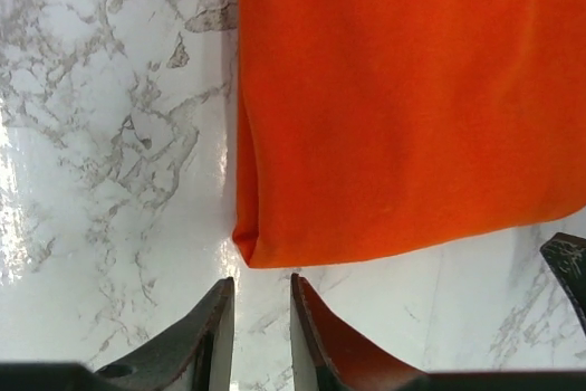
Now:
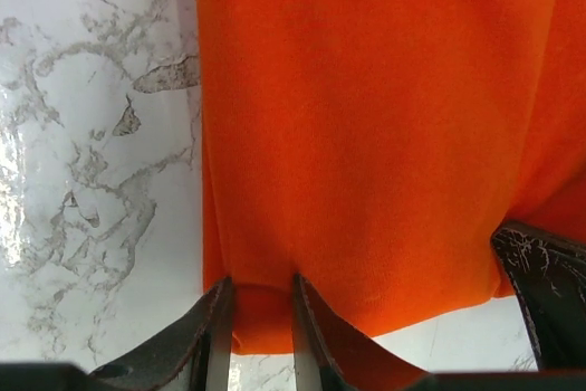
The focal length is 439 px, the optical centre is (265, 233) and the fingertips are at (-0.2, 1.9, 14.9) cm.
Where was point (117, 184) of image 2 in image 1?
[168, 111]
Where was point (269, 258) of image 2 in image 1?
[291, 182]
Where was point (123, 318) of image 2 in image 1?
[166, 236]
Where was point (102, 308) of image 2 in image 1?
[149, 225]
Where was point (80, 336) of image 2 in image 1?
[129, 251]
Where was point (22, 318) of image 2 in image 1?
[82, 230]
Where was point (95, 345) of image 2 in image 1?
[141, 261]
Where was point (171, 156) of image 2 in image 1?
[212, 89]
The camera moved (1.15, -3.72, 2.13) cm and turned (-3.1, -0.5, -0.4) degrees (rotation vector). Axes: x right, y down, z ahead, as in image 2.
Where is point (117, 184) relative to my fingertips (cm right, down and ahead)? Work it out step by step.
Same point in image 1: (168, 111)
Lens distortion: small
With the camera's turn undone = (168, 111) rotated by (3.1, 0.5, 0.4) degrees = (171, 85)
Disparity in y = 85 − 184 = -99 px
Pixels from centre = 85 − 233 = -148 px
Depth = (focal length × move down − pixels from centre × move ahead) / disparity = (439 × (-3.72) − (-148) × 2.13) / (-99) = (-1633.08 − (-315.24)) / (-99) = -1317.84 / (-99) = 13.3 cm
Right of the camera = (x − centre x) × depth / focal length = (117 − 265) × 13.3 / 439 = -4.5 cm
Down from the camera = (y − centre y) × depth / focal length = (184 − 233) × 13.3 / 439 = -1.5 cm
From the fingertips = (right, down, depth) − fingertips = (-4.5, -1.5, 13.3) − (-0.2, 1.9, 14.9) = (-4.3, -3.4, -1.6) cm
If I closed now, would that point be between the fingertips? no
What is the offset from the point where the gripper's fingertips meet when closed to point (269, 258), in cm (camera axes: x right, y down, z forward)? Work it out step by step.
Same point in image 1: (291, 182)
Lens distortion: small
With the camera's turn undone = (291, 182) rotated by (3.1, 0.5, 0.4) degrees = (296, 158)
Disparity in y = 158 − 258 = -100 px
Pixels from centre = 158 − 233 = -75 px
Depth = (focal length × move down − pixels from centre × move ahead) / disparity = (439 × (-3.72) − (-75) × 2.13) / (-100) = (-1633.08 − (-159.75)) / (-100) = -1473.33 / (-100) = 14.7 cm
Right of the camera = (x − centre x) × depth / focal length = (269 − 265) × 14.7 / 439 = 0.1 cm
Down from the camera = (y − centre y) × depth / focal length = (258 − 233) × 14.7 / 439 = 0.8 cm
From the fingertips = (right, down, depth) − fingertips = (0.1, 0.8, 14.7) − (-0.2, 1.9, 14.9) = (0.3, -1.1, -0.2) cm
If I closed now, would that point be between the fingertips? maybe
